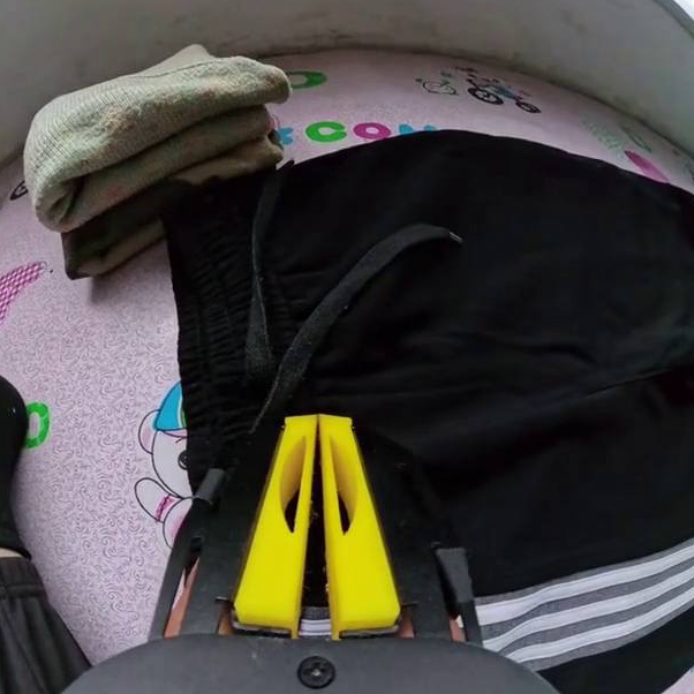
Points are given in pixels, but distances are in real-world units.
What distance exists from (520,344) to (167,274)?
263 millimetres

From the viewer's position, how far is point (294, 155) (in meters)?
0.299

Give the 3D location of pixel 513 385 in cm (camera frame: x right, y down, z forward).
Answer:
(10.6, 2.0, 19.3)

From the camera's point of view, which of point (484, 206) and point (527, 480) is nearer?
point (527, 480)

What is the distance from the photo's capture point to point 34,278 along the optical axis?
24.3cm

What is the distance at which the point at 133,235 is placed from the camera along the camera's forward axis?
22.6cm

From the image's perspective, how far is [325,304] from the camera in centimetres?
18.6

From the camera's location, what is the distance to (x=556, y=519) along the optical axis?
6.30 inches

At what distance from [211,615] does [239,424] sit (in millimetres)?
123

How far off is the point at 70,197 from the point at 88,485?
212 mm

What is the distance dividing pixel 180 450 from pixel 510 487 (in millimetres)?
202

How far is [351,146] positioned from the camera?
0.929 feet

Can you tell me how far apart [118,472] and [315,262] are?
0.632 ft

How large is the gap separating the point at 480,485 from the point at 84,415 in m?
0.270

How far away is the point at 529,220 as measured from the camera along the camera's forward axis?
0.855 feet

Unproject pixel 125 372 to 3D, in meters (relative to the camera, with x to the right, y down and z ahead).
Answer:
(-0.157, 0.011, 0.197)

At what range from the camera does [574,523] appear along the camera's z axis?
160 millimetres

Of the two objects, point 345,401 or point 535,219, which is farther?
point 535,219

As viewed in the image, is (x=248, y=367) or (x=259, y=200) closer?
(x=248, y=367)

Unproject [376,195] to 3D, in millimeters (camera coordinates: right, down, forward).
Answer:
(25, -122, 251)

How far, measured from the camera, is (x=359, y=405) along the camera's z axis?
0.589ft
